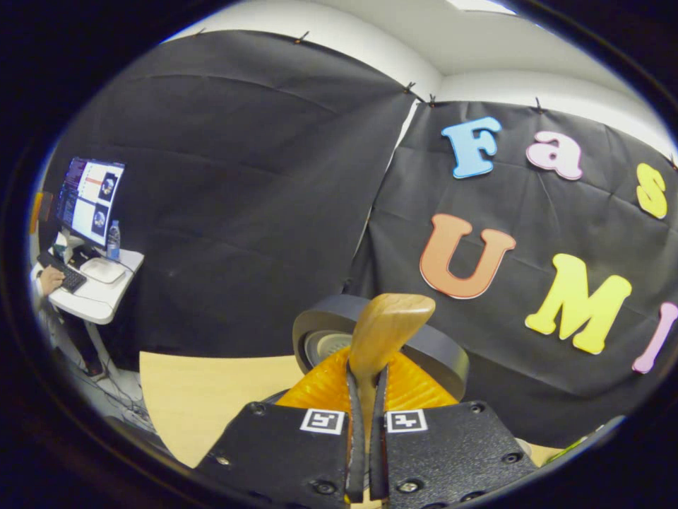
What distance separates the wooden spoon located at (384,333) from the camera, in centimeters? Answer: 9.6
Would the point at (453,278) be more than 40 cm from the camera in this shot? True or false? Answer: true
Would you say the point at (391,156) or the point at (498,375) is farther from the camera? Answer: point at (391,156)
Which of the two, the point at (526,387) or the point at (355,119), is further from the camera? Answer: point at (355,119)
